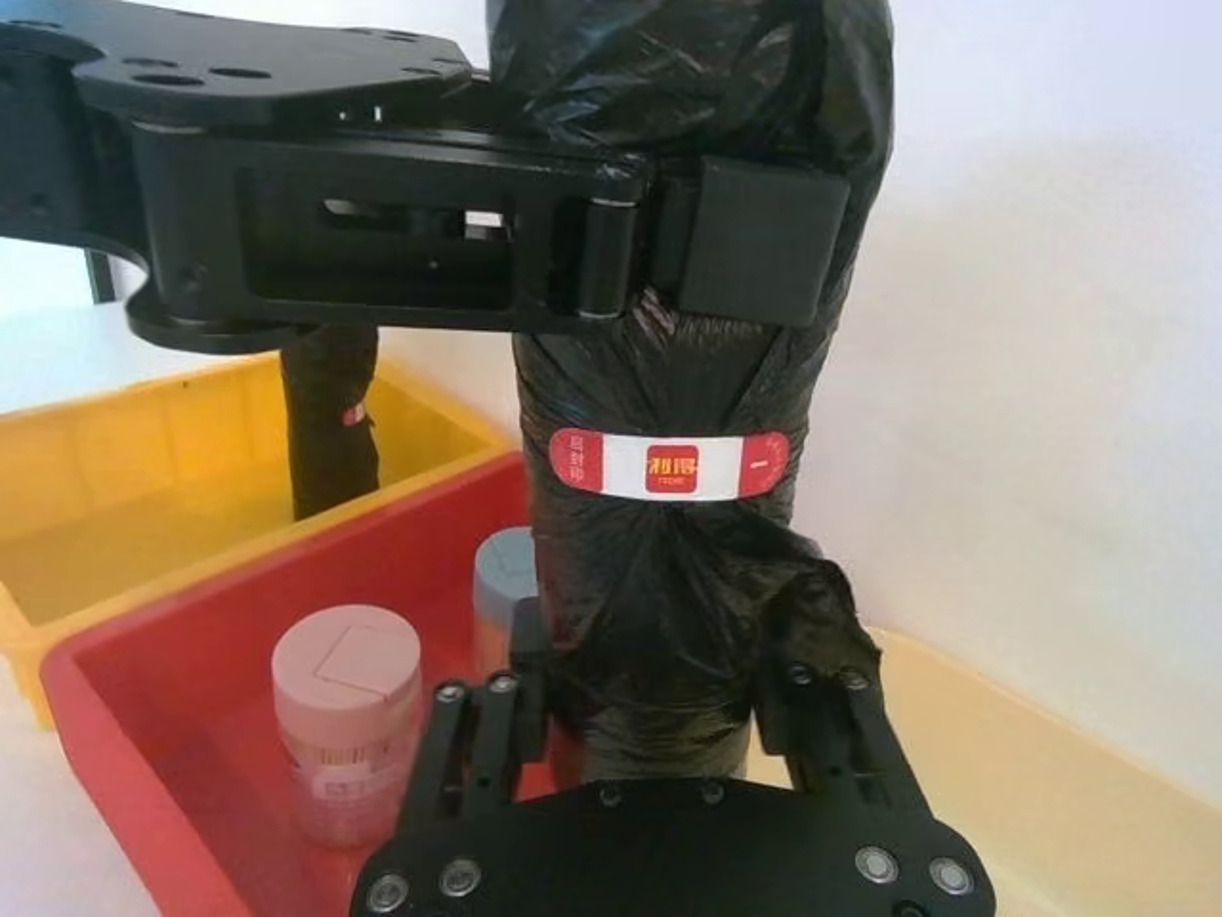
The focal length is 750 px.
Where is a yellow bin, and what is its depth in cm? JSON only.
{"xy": [146, 488], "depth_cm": 44.4}
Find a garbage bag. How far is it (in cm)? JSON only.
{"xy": [663, 593], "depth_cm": 13.2}
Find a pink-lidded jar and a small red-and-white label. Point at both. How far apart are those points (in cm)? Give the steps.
Pink-lidded jar: pixel (346, 663), depth ~ 25.4 cm
Small red-and-white label: pixel (707, 469), depth ~ 12.0 cm
Offset across the image ~ 12.4 cm
Depth offset = 25.4 - 12.0 = 13.4 cm
Total distance = sqrt(offset across the image**2 + depth offset**2) = sqrt(12.4**2 + 13.4**2) = 18.3 cm
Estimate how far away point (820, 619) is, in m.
0.151
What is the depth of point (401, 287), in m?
0.087
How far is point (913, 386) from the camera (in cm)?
26.0
